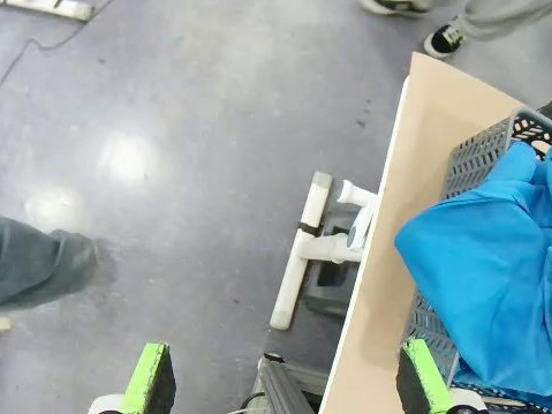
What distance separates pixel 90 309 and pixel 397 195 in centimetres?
108.6

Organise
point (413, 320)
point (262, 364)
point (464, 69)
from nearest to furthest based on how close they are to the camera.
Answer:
point (413, 320), point (262, 364), point (464, 69)

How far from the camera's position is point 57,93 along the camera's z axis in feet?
4.08

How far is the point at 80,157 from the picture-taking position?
1239 millimetres

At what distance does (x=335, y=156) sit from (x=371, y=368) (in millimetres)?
985

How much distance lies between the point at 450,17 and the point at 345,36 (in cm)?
48.3

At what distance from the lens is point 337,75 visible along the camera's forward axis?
4.535 feet

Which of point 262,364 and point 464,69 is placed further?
point 464,69

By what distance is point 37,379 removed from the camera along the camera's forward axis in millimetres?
1149

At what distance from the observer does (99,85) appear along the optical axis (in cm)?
126.7

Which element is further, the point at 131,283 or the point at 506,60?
the point at 506,60

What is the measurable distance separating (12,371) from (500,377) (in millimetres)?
1431

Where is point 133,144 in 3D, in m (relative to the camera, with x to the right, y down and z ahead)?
(-0.453, -0.199, 1.266)

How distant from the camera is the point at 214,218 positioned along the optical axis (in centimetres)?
128.4

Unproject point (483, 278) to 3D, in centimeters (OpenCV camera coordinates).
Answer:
(17.2, 5.8, 31.5)

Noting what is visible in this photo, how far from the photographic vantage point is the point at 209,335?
125.1 cm

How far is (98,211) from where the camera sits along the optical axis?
1.23 meters

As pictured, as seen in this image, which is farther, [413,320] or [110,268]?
[110,268]

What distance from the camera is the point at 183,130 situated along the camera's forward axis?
1.29 m

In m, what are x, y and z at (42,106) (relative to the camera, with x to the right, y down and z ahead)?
(-0.791, -0.342, 1.234)

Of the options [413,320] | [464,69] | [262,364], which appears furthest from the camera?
[464,69]

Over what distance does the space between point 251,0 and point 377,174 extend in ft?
2.49

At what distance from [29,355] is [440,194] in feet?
4.34
